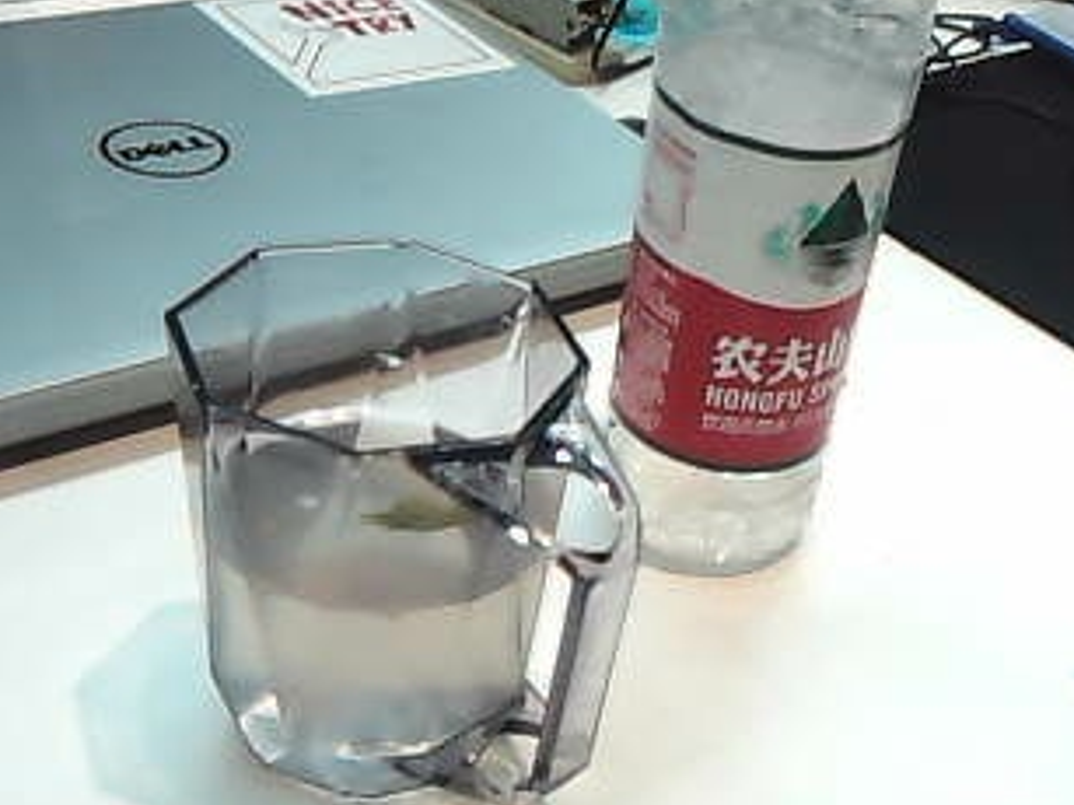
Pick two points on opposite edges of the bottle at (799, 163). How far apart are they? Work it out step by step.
Real size ~ 5.8 cm
Opposite edges: (648, 142), (890, 177)
Apparent size = sqrt((890 - 648)**2 + (177 - 142)**2) = 245 px
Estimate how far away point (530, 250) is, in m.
0.517
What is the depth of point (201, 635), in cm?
38.8
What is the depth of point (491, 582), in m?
0.316
